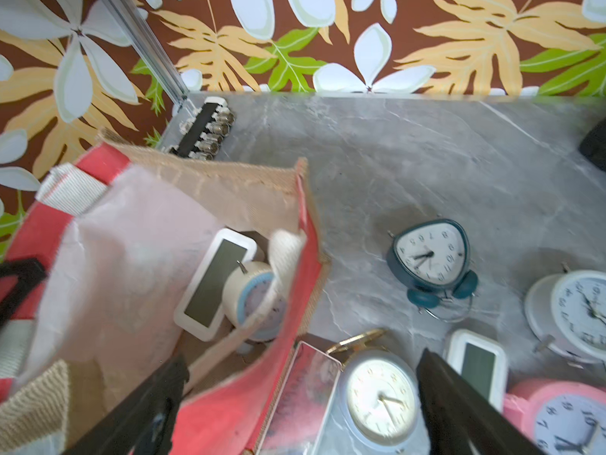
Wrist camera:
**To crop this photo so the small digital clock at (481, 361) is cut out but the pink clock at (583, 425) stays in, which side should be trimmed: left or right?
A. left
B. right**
A.

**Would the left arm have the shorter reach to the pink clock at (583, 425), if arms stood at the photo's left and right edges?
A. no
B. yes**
A.

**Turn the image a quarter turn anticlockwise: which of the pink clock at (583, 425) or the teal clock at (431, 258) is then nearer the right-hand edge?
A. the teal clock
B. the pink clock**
B.

